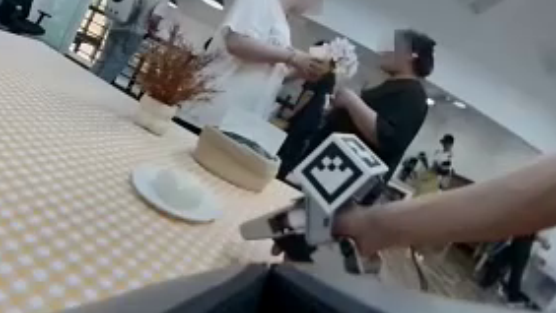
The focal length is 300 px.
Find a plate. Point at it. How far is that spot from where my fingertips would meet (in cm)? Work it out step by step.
Where the fingertips would meet: at (281, 253), depth: about 11.0 cm
Plate: at (176, 191), depth: about 45.3 cm
Ahead = object depth - fingertip depth = 45.3 - 11.0 = 34.3 cm
Right of the fingertips: about -14.2 cm
Down from the fingertips: about 6.6 cm
Straight-line distance = sqrt(ahead^2 + right^2 + down^2) = sqrt(34.3^2 + (-14.2)^2 + 6.6^2) = 37.7 cm
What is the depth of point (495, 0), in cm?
306.8
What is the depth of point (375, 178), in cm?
31.4
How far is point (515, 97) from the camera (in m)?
3.53
